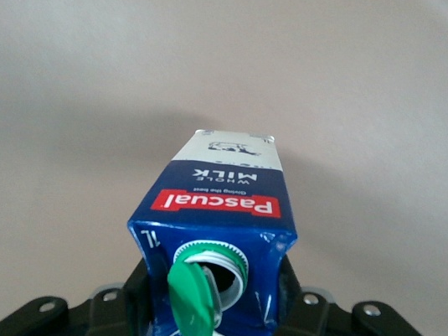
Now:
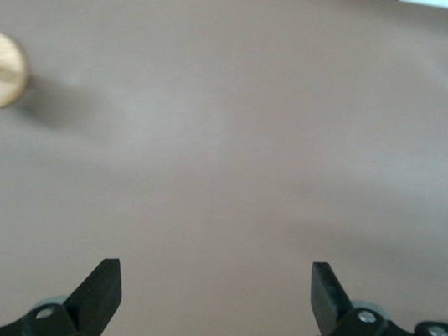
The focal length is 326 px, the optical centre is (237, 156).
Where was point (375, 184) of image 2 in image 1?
[279, 73]
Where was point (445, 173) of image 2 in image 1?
[361, 72]
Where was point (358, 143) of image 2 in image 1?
[267, 19]
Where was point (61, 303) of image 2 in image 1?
on the gripper
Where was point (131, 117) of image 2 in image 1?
out of view
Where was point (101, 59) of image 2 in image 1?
out of view
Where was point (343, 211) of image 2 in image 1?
[237, 99]
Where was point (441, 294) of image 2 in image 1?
[329, 209]
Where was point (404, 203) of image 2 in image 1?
[309, 100]
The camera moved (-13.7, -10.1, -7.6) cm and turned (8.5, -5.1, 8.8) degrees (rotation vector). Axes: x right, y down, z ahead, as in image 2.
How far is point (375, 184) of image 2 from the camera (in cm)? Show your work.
Match in image 1: (279, 73)
Lens distortion: small
With the camera's turn undone = (279, 73) rotated by (-8.5, 5.1, -8.8) degrees = (298, 115)
Parallax in x = 298 - 375 = -77 px
Pixels from centre = 298 - 237 = 61 px
Depth = (focal length * move right - pixels from centre * move ahead) / parallax = (326 * (-13.7) - 61 * (-7.6)) / (-77) = (-4466.2 - (-463.6)) / (-77) = -4002.6 / (-77) = 52.0 cm
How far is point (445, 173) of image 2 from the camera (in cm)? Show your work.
Match in image 1: (361, 72)
Lens distortion: small
With the camera's turn undone = (361, 72) rotated by (-8.5, 5.1, -8.8) degrees = (380, 100)
Parallax in y = 100 - 173 = -73 px
Pixels from centre = 100 - 156 = -56 px
Depth = (focal length * move down - pixels from centre * move ahead) / parallax = (326 * (-10.1) - (-56) * (-7.6)) / (-73) = (-3292.6 - 425.6) / (-73) = -3718.2 / (-73) = 50.9 cm
